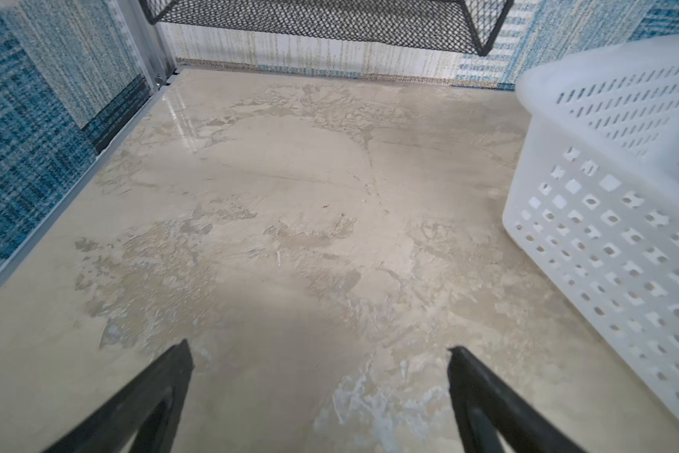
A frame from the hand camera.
Input: Left or right: where is the white basket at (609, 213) relative to the jaws? Answer in JSON.
Output: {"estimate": "right"}
